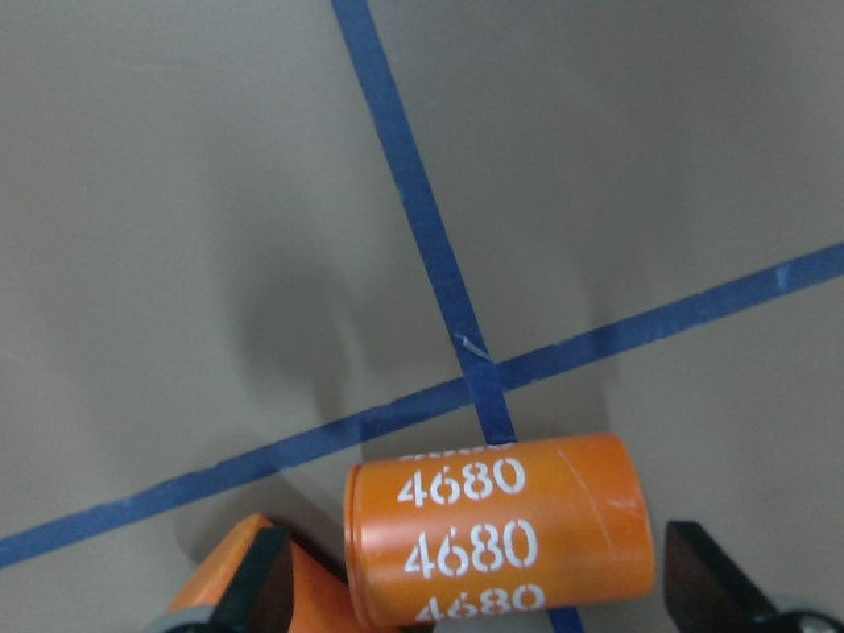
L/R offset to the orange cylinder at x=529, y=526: Right by 0.6 in
